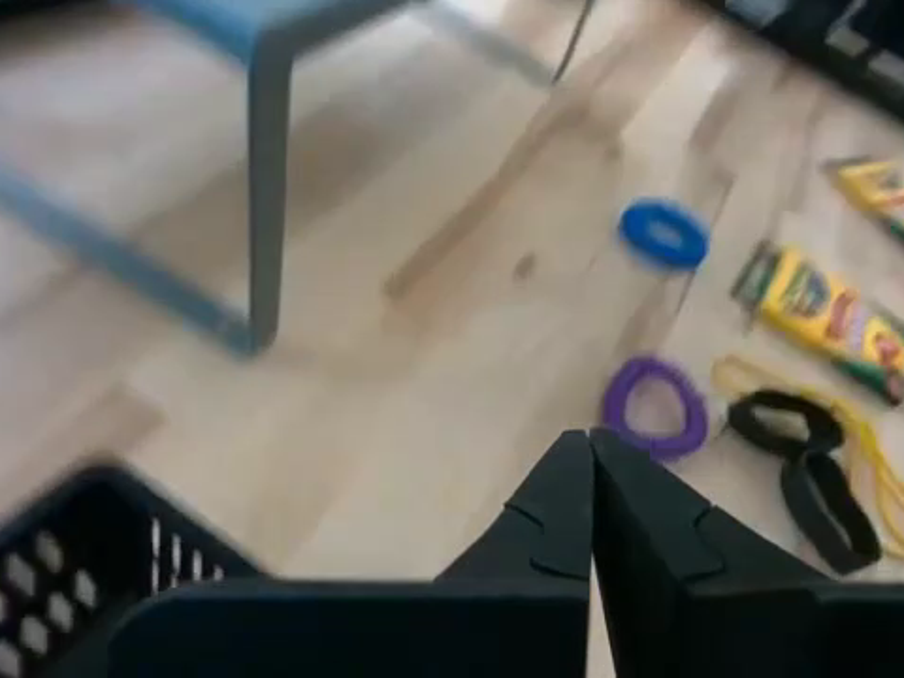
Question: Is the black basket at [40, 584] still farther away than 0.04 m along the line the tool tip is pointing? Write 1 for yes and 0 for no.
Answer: 0

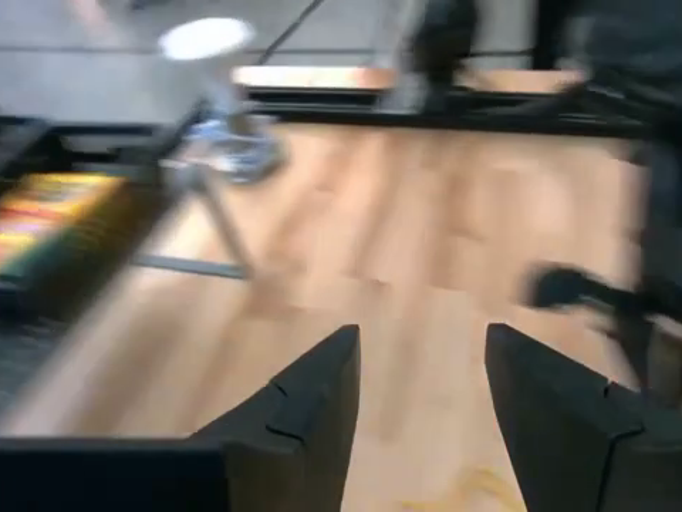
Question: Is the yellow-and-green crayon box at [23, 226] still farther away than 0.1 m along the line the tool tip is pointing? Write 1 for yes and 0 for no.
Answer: 1

